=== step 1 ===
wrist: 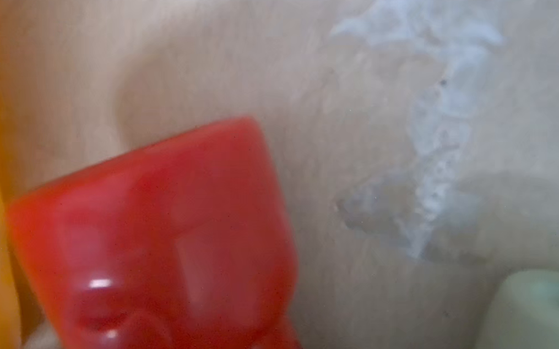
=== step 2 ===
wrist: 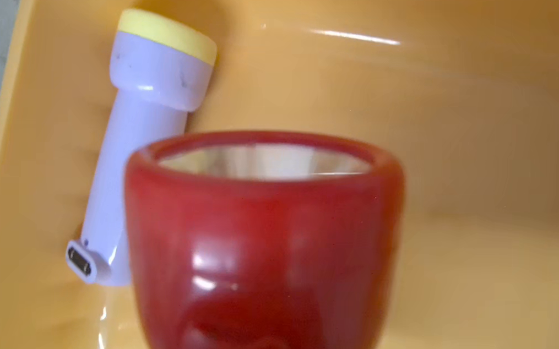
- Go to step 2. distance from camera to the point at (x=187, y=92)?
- 171mm
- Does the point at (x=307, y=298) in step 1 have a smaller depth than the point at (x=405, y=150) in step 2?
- Yes
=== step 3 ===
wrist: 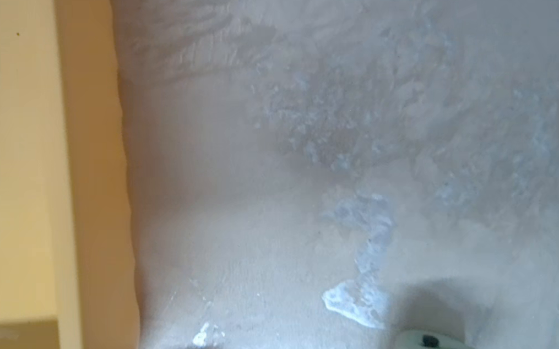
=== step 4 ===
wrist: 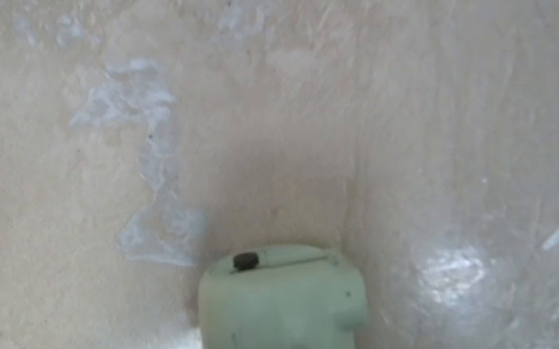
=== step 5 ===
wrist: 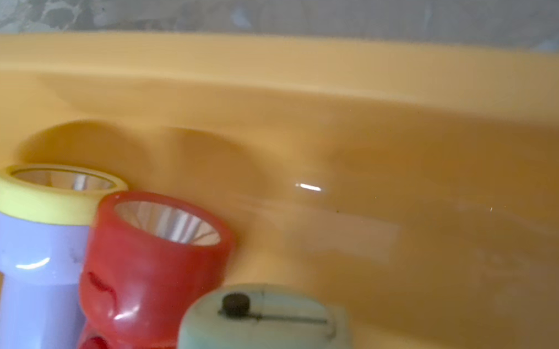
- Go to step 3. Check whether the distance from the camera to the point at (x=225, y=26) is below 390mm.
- Yes
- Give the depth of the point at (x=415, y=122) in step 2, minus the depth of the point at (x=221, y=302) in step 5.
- 83mm
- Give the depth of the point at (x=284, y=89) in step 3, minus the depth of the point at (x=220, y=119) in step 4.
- 74mm
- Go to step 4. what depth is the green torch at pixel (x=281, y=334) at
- 80mm
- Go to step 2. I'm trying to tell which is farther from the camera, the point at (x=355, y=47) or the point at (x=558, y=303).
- The point at (x=355, y=47)
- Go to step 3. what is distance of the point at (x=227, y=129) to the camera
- 179mm
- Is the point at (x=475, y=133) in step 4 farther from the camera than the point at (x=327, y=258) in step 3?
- No
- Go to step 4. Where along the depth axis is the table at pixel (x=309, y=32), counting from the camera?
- 98mm
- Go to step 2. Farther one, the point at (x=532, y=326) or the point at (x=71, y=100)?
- The point at (x=71, y=100)
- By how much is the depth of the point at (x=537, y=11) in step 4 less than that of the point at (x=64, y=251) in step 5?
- 34mm
